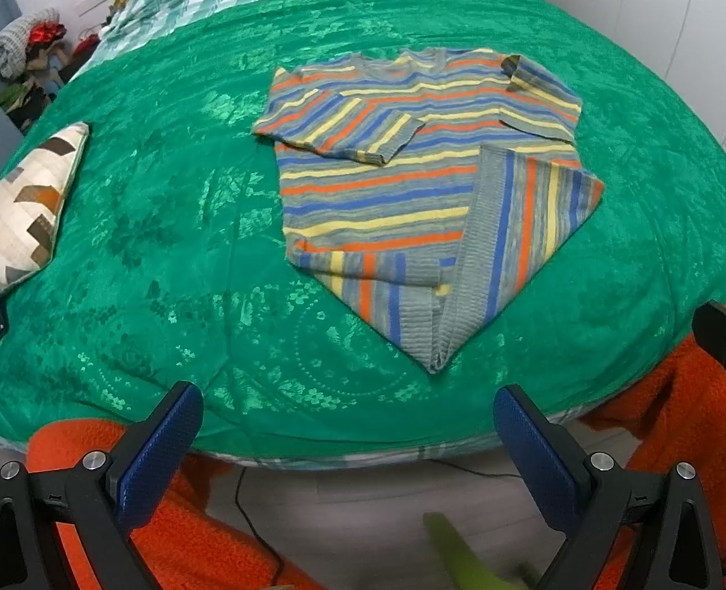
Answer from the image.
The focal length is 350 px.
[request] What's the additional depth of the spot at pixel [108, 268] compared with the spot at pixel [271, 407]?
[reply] around 0.051 metres
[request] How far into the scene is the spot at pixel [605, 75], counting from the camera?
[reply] around 0.449 metres
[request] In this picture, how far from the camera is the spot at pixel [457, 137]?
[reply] around 0.378 metres
